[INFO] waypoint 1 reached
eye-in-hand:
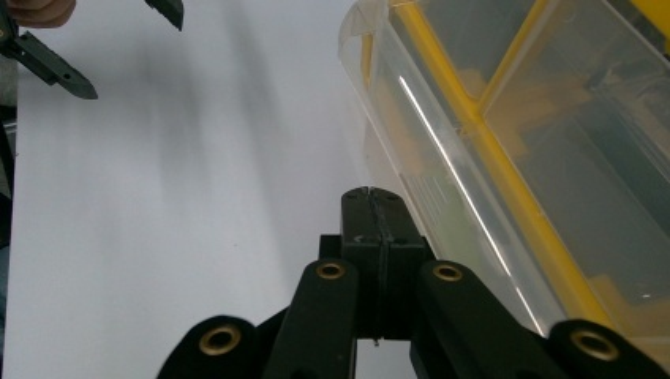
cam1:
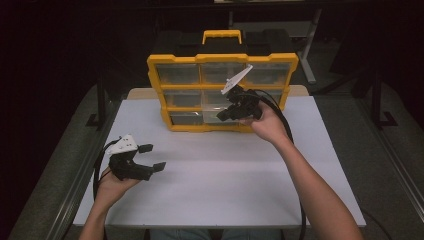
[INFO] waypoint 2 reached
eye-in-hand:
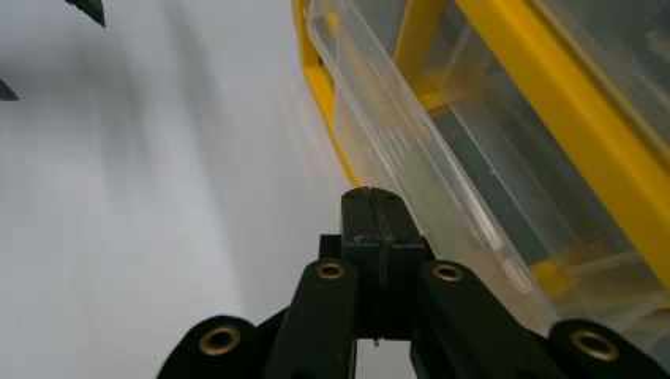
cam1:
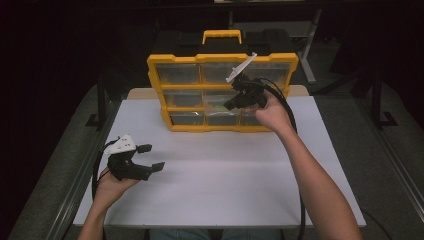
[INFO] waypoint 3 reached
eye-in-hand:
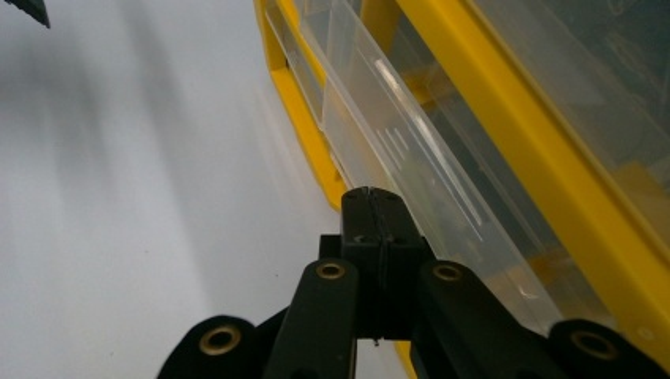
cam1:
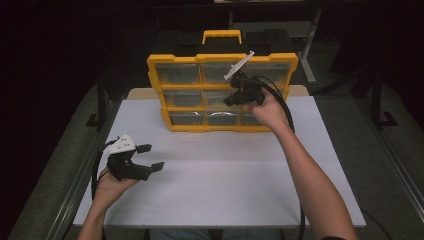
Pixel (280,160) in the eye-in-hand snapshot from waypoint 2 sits 310 millimeters from the camera.
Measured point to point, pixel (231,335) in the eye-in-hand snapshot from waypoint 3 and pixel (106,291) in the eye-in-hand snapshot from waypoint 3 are 251 millimeters apart.
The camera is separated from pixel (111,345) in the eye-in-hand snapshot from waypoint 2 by 247 millimeters.
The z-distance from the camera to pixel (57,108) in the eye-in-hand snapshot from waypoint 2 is 322 millimeters.
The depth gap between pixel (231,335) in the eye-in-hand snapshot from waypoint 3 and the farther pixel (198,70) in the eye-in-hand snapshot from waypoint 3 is 276 millimeters.
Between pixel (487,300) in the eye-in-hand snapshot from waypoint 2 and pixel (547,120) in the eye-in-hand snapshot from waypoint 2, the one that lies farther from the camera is pixel (547,120) in the eye-in-hand snapshot from waypoint 2.
